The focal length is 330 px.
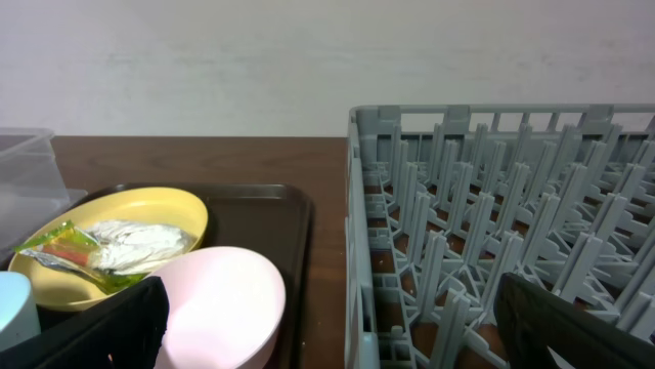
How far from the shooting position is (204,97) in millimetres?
584

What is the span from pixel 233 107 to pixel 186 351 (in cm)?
43.0

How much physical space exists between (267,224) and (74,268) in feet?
0.628

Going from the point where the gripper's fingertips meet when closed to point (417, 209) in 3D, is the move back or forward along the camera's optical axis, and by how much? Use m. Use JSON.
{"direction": "forward", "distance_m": 0.186}

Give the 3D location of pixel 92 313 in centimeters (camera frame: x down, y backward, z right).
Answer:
(2.8, -7.1, -5.0)

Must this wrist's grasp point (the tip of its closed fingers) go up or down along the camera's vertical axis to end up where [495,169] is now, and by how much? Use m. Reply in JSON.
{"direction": "up", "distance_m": 0.052}

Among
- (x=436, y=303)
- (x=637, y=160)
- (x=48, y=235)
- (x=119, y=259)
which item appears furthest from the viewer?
(x=637, y=160)

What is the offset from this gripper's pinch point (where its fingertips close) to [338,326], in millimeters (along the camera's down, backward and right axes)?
(84, -180, 12)

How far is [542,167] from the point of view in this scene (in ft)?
1.317

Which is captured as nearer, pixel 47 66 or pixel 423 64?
pixel 423 64

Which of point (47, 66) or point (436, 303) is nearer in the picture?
point (436, 303)

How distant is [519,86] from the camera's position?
52.8 cm

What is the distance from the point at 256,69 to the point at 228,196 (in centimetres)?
23.3

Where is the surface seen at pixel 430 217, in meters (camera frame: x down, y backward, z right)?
(0.039, -0.374, 0.119)

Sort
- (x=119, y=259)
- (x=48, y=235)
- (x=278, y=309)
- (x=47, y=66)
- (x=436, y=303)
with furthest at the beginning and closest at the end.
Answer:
(x=47, y=66)
(x=48, y=235)
(x=119, y=259)
(x=436, y=303)
(x=278, y=309)

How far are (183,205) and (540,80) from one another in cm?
56.0

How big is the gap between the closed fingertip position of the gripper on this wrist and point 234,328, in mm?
203

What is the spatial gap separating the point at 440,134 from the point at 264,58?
30.5 cm

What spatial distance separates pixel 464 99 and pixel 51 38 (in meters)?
0.698

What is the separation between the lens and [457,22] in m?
0.490

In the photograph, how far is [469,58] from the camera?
1.687 feet

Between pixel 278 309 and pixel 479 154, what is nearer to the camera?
pixel 278 309

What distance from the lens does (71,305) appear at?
0.909 ft

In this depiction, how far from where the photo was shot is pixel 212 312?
0.909 ft

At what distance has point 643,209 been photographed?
37.0cm

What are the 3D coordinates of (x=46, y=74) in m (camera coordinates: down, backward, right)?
(-0.194, -0.588, -0.497)

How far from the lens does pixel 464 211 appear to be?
1.117 ft
